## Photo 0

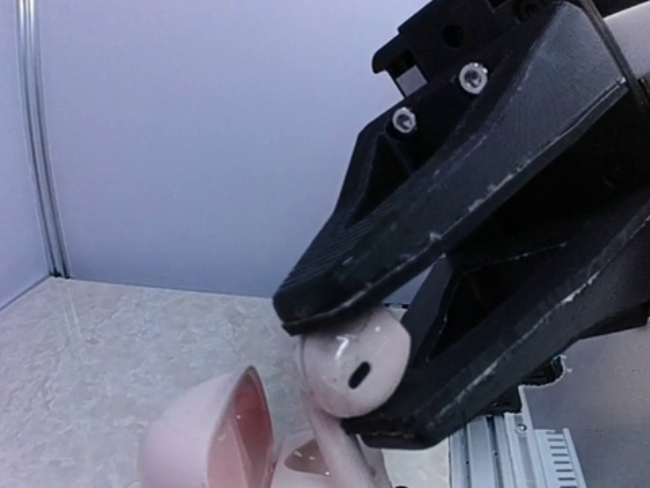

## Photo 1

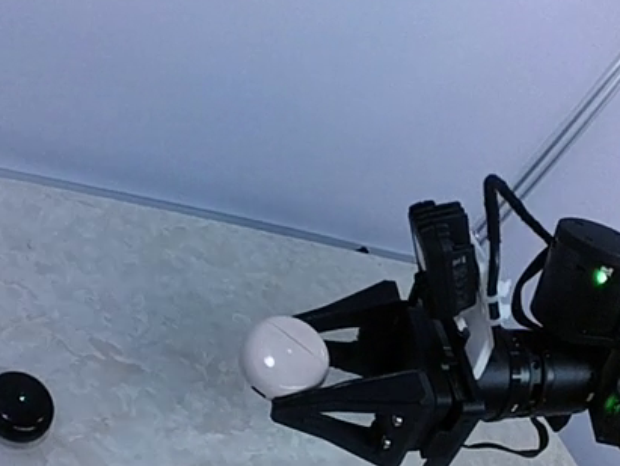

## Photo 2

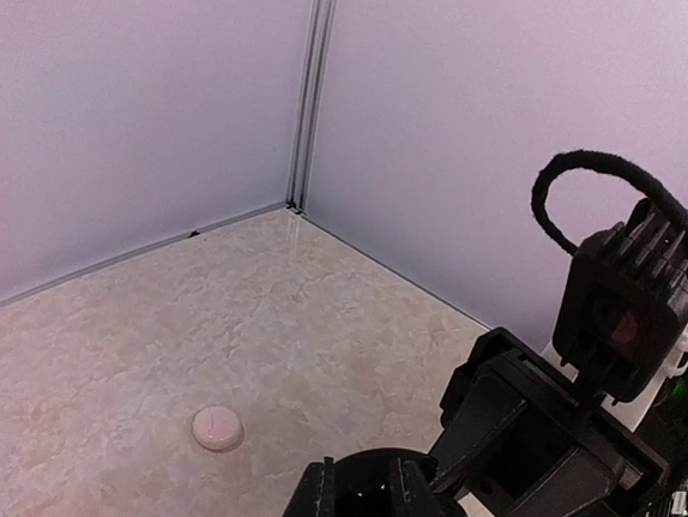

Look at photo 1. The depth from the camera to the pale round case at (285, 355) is 28 cm.
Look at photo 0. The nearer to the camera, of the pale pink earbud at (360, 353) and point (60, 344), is the pale pink earbud at (360, 353).
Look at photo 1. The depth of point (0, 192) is 45 cm.
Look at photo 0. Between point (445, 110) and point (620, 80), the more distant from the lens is point (445, 110).
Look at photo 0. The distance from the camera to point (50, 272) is 86 cm.
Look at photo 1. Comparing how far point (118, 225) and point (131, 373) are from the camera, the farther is point (118, 225).
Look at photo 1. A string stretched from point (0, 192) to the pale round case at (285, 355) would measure 35 cm.
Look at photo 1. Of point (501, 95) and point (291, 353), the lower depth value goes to point (291, 353).
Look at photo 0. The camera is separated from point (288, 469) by 8 cm.
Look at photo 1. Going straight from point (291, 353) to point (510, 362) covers 12 cm.
